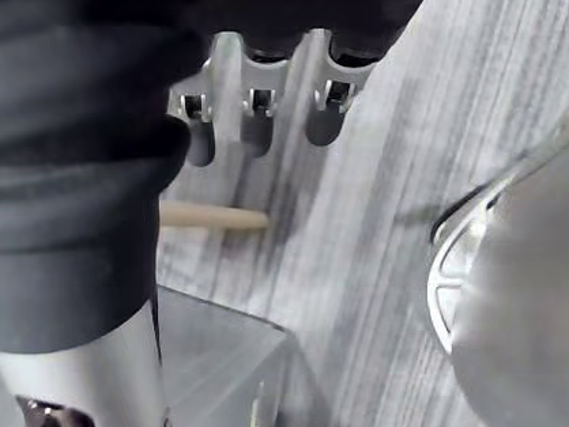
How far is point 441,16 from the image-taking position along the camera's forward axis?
22.28 inches

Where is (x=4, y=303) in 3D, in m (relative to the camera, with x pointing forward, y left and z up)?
(0.055, 0.039, -0.013)

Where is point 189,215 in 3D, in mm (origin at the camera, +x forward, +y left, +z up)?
(446, 104, -2)

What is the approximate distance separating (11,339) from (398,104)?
596 mm

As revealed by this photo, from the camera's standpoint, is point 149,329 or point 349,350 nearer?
point 149,329

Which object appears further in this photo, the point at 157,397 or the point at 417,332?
the point at 417,332

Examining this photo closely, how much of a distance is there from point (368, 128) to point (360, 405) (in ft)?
1.358

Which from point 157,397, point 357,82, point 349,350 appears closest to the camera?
point 157,397

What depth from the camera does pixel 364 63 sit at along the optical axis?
0.144 meters

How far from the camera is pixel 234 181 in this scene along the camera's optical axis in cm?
67.5

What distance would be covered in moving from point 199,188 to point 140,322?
2.103 ft

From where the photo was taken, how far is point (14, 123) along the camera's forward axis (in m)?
0.042

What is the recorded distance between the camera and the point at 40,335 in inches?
2.30

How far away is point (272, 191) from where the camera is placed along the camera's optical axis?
2.160 ft

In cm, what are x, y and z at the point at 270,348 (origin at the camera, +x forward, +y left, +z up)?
(57.7, 2.2, -18.4)

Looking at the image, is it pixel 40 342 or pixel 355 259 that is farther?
pixel 355 259

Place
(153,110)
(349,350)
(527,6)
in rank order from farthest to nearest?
1. (349,350)
2. (527,6)
3. (153,110)

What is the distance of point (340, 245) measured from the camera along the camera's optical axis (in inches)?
25.08

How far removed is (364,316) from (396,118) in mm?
290

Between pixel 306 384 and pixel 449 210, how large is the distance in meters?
0.343

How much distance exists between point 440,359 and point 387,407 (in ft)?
0.354

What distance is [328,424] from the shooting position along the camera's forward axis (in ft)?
2.201

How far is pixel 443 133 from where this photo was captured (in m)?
0.582
